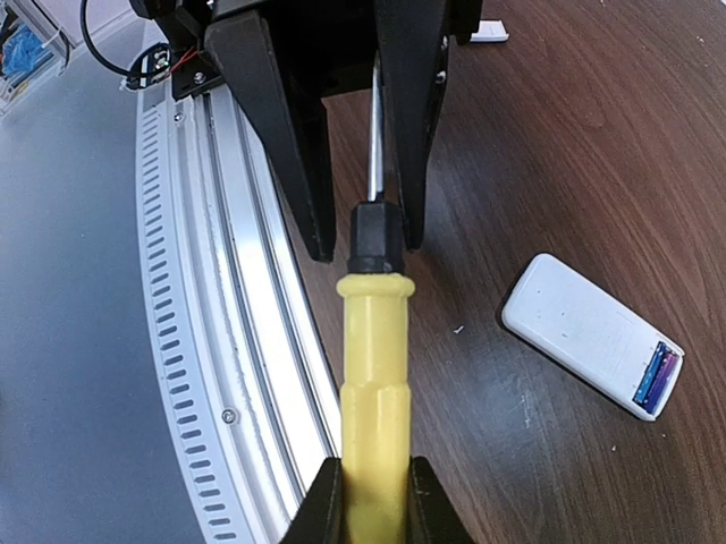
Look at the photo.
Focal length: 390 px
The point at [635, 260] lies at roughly 9.1 inches from the camera.
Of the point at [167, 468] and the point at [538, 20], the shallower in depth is the point at [167, 468].
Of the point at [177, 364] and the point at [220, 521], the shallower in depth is the point at [220, 521].
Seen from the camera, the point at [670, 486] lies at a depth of 7.1 inches.
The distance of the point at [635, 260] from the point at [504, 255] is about 4.1 inches.
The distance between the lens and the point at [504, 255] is 9.7 inches.
